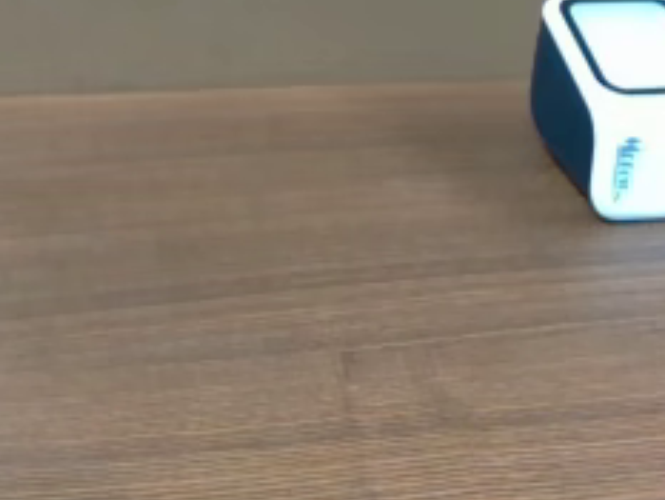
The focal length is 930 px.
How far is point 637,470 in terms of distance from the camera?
345mm

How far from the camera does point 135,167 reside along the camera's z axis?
521 millimetres

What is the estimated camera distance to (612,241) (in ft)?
1.563

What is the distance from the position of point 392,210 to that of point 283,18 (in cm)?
18.1

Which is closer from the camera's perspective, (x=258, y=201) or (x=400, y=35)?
(x=258, y=201)

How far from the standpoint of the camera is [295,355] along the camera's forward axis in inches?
15.31

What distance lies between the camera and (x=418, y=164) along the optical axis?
53.7cm

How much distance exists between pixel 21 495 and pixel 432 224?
248mm

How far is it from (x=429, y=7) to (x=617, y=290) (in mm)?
259

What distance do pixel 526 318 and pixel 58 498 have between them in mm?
213

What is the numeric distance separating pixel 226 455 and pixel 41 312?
120mm

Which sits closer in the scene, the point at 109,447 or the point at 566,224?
the point at 109,447

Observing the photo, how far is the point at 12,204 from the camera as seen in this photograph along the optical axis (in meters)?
0.482

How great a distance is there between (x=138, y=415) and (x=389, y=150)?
0.833 ft

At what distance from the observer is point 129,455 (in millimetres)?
338

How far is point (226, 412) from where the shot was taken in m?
0.359

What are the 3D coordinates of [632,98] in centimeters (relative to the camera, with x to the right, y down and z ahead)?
(15.0, -7.7, 47.0)

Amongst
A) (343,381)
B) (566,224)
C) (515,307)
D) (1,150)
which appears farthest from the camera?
(1,150)

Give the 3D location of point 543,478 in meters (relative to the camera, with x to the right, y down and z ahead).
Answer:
(0.075, 0.081, 0.339)

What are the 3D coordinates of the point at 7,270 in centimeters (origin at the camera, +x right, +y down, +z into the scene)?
(-15.4, 0.9, 43.2)

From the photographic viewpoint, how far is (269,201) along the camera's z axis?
0.496 meters

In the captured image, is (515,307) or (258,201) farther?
(258,201)

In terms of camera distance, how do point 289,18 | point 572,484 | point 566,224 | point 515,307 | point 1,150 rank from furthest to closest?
point 289,18 > point 1,150 > point 566,224 > point 515,307 > point 572,484
